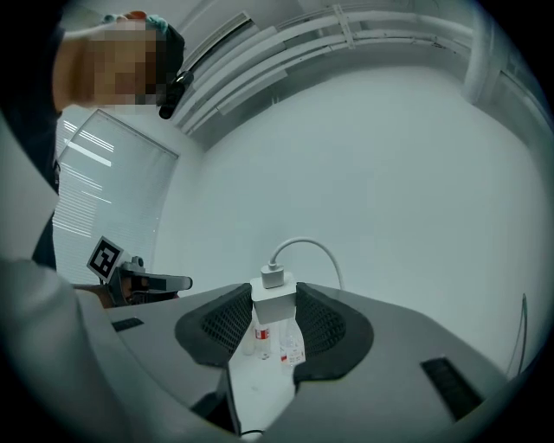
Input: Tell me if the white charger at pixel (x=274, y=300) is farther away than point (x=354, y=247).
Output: no
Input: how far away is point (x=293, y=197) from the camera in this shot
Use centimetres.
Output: about 66.1 cm
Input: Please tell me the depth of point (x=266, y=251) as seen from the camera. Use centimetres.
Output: about 64.5 cm
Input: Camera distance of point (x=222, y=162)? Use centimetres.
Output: about 114.6 cm
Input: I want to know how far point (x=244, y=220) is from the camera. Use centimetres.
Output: about 77.5 cm
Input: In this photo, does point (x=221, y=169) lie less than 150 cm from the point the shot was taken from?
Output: yes
